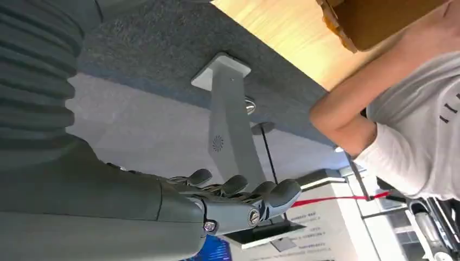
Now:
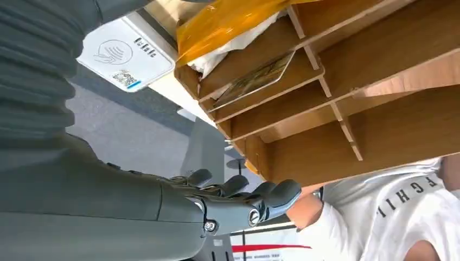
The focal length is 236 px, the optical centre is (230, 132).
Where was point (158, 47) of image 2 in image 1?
out of view
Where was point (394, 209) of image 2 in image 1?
[455, 112]
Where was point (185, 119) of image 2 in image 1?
[201, 90]
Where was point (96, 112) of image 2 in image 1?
[112, 101]
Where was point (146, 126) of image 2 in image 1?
[163, 106]
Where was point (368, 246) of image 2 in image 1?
[437, 155]
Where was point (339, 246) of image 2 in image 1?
[404, 163]
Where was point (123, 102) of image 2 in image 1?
[136, 84]
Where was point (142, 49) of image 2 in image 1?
out of view
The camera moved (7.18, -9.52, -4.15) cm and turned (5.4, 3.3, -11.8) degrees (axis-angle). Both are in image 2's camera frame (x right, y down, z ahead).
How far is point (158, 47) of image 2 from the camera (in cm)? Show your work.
In image 1: out of view, so can't triangulate
Depth by eye ≈ 21.7 cm
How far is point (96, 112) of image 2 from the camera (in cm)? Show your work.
In image 1: (112, 101)
Lens distortion: small
Without the rotation = (112, 101) rotated by (-5.4, -3.3, 11.8) degrees = (103, 97)
Shift in y = 97 − 112 = -15 px
Pixels from centre = 97 − 132 = -35 px
Depth = (focal length × move down − pixels from centre × move ahead) / shift = (236 × (-9.52) − (-35) × (-4.15)) / (-15) = (-2246.72 − 145.25) / (-15) = -2391.97 / (-15) = 159.5 cm
